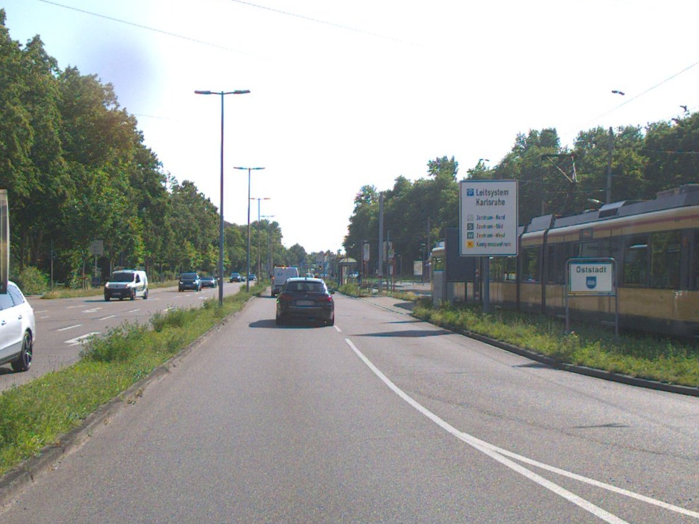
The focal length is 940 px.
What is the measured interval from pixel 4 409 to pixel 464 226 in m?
23.5

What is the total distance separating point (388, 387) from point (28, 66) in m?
42.3

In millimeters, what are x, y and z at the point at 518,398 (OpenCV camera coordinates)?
(2187, 1691, 12324)

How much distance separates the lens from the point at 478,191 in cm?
3142

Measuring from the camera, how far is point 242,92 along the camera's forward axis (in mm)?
38927

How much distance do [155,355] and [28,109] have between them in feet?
157

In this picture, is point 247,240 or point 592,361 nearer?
point 592,361

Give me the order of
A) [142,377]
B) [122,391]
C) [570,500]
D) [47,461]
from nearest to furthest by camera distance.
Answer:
[570,500], [47,461], [122,391], [142,377]

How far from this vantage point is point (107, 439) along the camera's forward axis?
28.5 feet

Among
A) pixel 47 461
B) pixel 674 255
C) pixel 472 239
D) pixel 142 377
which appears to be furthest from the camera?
pixel 472 239

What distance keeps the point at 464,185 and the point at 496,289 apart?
867cm

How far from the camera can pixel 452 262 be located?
36.6 m

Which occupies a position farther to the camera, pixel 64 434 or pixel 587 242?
pixel 587 242

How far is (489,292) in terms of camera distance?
39858 mm

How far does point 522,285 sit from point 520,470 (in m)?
27.8

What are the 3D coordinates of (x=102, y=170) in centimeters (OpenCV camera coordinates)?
(-1985, -700, 7465)

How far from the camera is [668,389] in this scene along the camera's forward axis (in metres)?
13.8

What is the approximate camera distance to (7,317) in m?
13.9

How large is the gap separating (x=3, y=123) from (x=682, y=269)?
126 ft

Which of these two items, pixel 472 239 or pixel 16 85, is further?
pixel 16 85

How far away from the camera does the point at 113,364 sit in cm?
1442

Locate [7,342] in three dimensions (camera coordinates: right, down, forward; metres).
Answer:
(-5.16, 1.15, 13.90)

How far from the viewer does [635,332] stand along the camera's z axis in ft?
74.1
